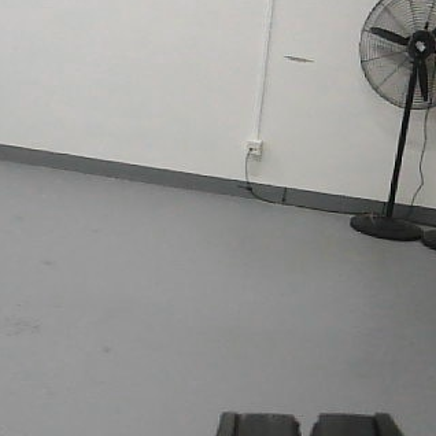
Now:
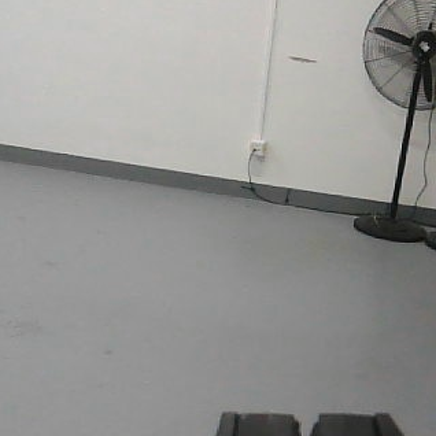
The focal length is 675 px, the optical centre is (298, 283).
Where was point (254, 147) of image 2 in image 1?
[250, 146]
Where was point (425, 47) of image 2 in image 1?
[421, 46]
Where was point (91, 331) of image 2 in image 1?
[89, 329]
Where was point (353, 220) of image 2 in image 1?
[349, 219]
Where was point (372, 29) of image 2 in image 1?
[368, 29]
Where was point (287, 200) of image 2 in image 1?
[284, 200]
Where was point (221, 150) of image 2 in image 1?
[218, 149]
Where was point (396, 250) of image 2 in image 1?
[393, 248]
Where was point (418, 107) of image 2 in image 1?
[414, 106]
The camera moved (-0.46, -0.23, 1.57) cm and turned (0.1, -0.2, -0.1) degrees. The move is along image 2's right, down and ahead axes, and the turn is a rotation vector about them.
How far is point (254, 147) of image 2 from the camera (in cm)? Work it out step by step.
In image 1: (250, 146)
Lens distortion: small
Without the rotation = (250, 146) rotated by (-0.1, 0.2, 0.1) degrees = (253, 147)
Parallax in x = 253 − 254 = -1 px, too small to triangulate
Depth by eye ≈ 374.3 cm
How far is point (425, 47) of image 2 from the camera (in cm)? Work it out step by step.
In image 1: (421, 46)
Lens distortion: small
Without the rotation = (421, 46) rotated by (-0.1, 0.2, 0.1) degrees = (424, 47)
Parallax in x = 424 − 425 = -1 px, too small to triangulate
Depth by eye ≈ 334.3 cm
